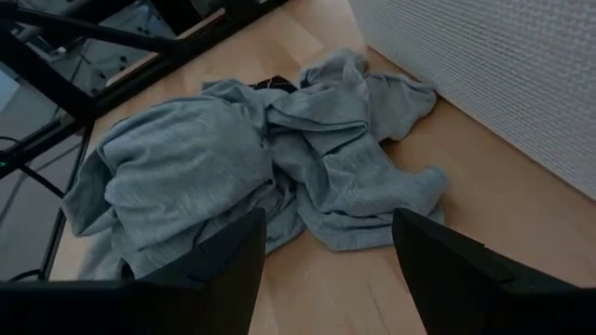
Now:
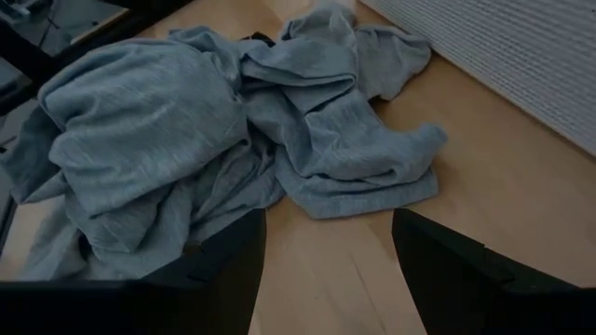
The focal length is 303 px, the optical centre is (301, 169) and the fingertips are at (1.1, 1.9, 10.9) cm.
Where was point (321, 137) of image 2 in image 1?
[338, 178]
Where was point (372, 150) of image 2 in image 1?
[383, 190]
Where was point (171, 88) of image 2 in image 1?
[209, 139]
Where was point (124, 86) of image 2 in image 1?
[171, 138]
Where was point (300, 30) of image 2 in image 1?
[317, 76]
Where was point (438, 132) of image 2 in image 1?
[441, 176]
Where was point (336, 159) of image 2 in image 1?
[351, 198]
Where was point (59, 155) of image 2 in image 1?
[114, 197]
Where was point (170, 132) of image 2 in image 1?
[208, 176]
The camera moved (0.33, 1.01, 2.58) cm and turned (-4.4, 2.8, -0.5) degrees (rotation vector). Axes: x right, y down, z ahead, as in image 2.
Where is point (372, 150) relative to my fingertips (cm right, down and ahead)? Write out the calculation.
In image 1: (383, 190)
Lens distortion: small
With the camera's turn undone = (383, 190) rotated by (4.4, -2.8, 0.5) degrees = (367, 167)
Shift in y = 167 - 150 = 17 px
Pixels from centre = 167 - 169 = -2 px
Depth = (focal length * move down - pixels from centre * move ahead) / shift = (303 * 1.01 - (-2) * 2.58) / 17 = (306.03 - (-5.16)) / 17 = 311.19 / 17 = 18.3 cm
Right of the camera = (x - centre x) * depth / focal length = (372 - 301) * 18.3 / 303 = 4.3 cm
Down from the camera = (y - centre y) * depth / focal length = (150 - 169) * 18.3 / 303 = -1.1 cm
From the fingertips = (right, down, depth) - fingertips = (4.3, -1.1, 18.3) - (1.1, 1.9, 10.9) = (3.2, -3.0, 7.4) cm
Would closing now pinch that exact spot? no
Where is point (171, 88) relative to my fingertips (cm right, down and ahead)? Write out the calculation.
In image 1: (209, 139)
Lens distortion: small
With the camera's turn undone = (209, 139) rotated by (4.4, -2.8, 0.5) degrees = (192, 114)
Shift in y = 114 - 88 = 26 px
Pixels from centre = 114 - 169 = -55 px
Depth = (focal length * move down - pixels from centre * move ahead) / shift = (303 * 1.01 - (-55) * 2.58) / 26 = (306.03 - (-141.9)) / 26 = 447.93 / 26 = 17.2 cm
Right of the camera = (x - centre x) * depth / focal length = (171 - 301) * 17.2 / 303 = -7.4 cm
Down from the camera = (y - centre y) * depth / focal length = (88 - 169) * 17.2 / 303 = -4.6 cm
From the fingertips = (right, down, depth) - fingertips = (-7.4, -4.6, 17.2) - (1.1, 1.9, 10.9) = (-8.5, -6.5, 6.3) cm
Would closing now pinch that exact spot? no
